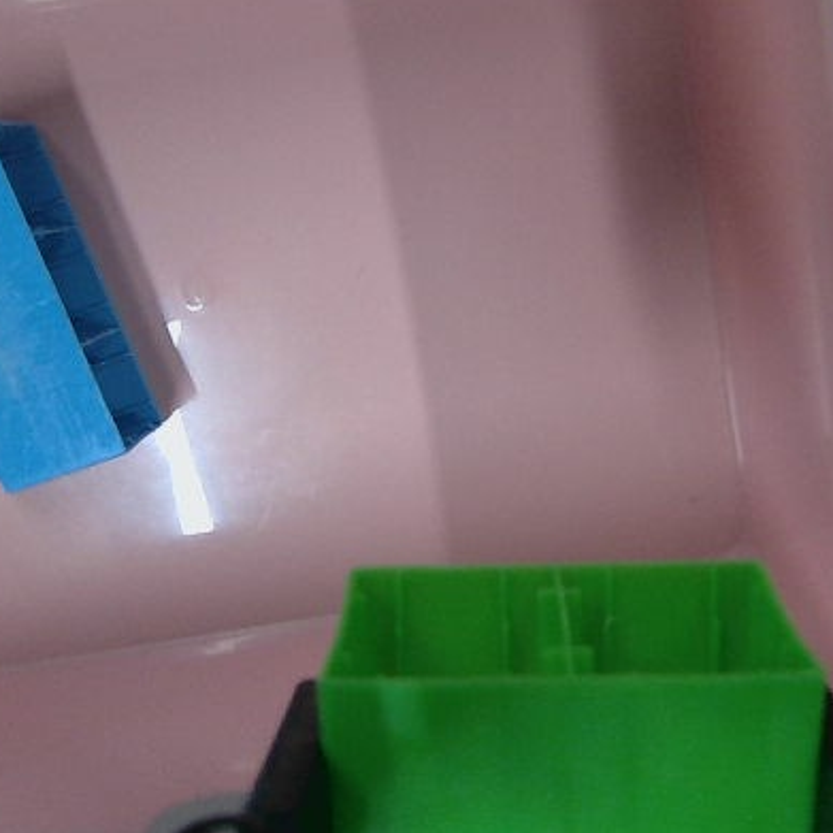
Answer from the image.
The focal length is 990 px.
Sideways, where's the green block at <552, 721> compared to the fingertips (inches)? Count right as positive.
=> -0.1
